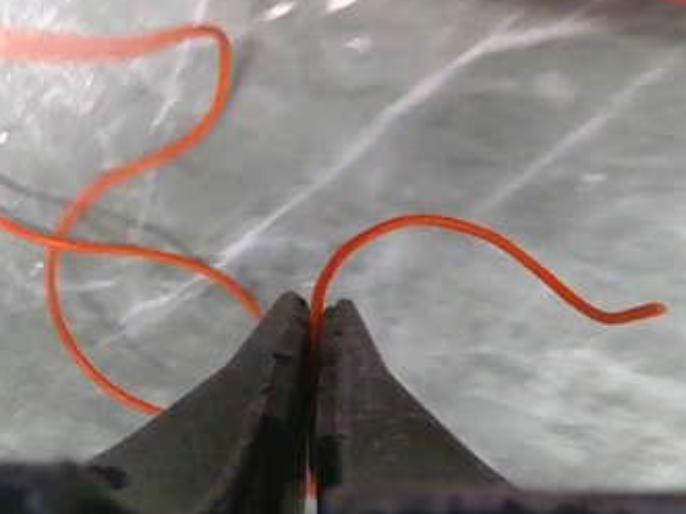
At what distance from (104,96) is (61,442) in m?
0.09

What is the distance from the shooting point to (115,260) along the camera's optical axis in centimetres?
20.2

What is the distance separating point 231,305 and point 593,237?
0.08 metres

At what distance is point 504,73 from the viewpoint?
183 mm

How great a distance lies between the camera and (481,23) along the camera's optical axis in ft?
0.58

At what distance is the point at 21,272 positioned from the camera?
0.667ft

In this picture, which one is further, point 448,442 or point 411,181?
point 411,181

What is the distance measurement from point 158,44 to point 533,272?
9.7cm

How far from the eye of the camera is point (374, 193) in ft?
0.64

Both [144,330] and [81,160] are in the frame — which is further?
[144,330]

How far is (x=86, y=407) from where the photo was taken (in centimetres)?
22.1

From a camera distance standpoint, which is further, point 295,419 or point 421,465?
point 295,419

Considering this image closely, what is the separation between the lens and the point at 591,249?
203mm

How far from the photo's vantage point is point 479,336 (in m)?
0.21

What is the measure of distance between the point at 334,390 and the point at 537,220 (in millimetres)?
110

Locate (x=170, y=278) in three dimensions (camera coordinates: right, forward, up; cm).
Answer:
(-3.9, 20.5, -0.5)

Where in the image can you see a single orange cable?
(23, 42)

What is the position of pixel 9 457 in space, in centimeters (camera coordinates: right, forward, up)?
(-8.4, 22.8, -5.0)
